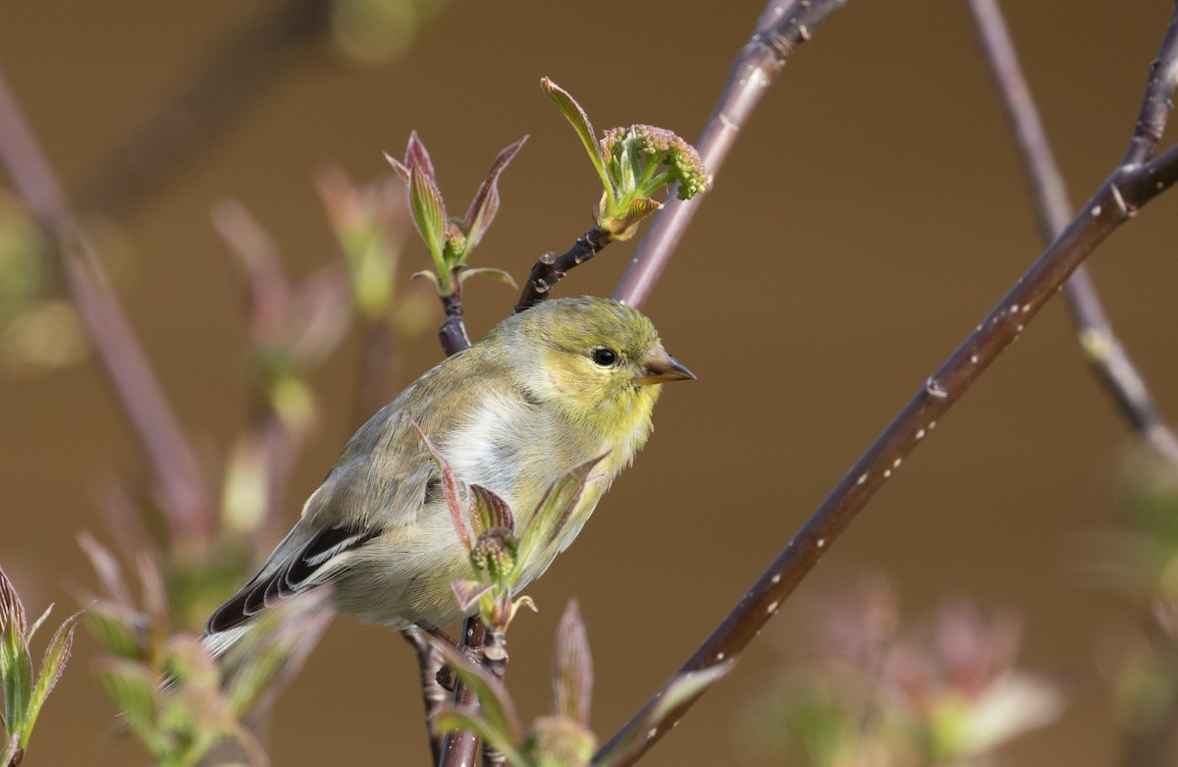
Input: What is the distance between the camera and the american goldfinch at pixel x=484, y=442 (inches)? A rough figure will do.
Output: The depth is 13 in.
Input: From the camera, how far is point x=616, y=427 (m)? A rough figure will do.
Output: About 0.37 m from the camera.
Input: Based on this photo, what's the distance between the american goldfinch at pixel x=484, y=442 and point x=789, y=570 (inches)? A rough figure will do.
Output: My estimate is 4 in.
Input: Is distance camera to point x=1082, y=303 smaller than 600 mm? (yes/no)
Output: yes
